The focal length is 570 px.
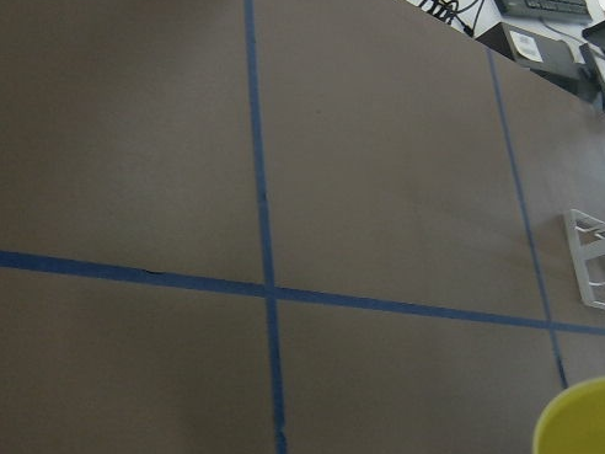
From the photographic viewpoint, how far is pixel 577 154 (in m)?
1.03

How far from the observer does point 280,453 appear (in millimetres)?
421

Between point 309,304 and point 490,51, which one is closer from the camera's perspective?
point 309,304

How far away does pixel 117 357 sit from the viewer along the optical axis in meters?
0.36

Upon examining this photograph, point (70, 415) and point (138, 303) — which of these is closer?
point (70, 415)

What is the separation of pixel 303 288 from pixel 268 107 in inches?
6.64

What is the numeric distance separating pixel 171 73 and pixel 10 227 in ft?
0.61

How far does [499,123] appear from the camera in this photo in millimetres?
850

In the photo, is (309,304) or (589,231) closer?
(309,304)

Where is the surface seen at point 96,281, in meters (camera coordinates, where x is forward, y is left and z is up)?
(0.367, 0.133, -0.035)

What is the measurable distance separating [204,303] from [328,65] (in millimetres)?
310

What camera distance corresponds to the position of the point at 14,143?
35.9 centimetres

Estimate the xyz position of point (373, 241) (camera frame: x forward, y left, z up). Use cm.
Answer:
(56.8, -7.0, -1.5)

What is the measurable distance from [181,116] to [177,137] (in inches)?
0.77

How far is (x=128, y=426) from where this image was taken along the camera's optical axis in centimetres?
35.2

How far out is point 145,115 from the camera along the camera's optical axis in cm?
43.2

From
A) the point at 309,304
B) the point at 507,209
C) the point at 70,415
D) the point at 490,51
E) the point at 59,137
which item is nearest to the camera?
the point at 70,415

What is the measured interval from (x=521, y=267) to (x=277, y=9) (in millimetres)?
455

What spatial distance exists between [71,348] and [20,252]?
2.58 inches

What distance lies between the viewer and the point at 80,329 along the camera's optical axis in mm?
351

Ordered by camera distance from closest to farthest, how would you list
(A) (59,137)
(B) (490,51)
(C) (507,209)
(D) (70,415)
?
(D) (70,415), (A) (59,137), (C) (507,209), (B) (490,51)

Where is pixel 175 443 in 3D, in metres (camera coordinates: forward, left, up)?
(0.369, 0.083, -0.141)

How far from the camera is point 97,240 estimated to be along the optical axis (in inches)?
14.81
